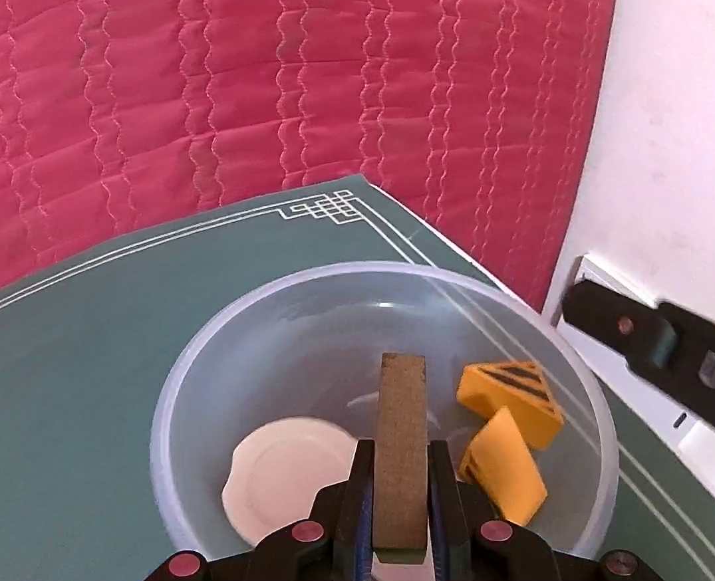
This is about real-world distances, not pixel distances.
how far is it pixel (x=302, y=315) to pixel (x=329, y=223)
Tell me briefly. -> The distance from pixel (x=302, y=315) to pixel (x=329, y=223) is 15.6 centimeters.
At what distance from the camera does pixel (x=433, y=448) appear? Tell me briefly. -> The photo places pixel (x=433, y=448) at a depth of 10.1 centimeters.
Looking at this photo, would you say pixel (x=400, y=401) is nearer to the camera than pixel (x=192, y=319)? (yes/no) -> yes
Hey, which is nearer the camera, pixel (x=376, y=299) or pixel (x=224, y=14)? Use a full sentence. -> Between pixel (x=376, y=299) and pixel (x=224, y=14), the lens is nearest to pixel (x=376, y=299).
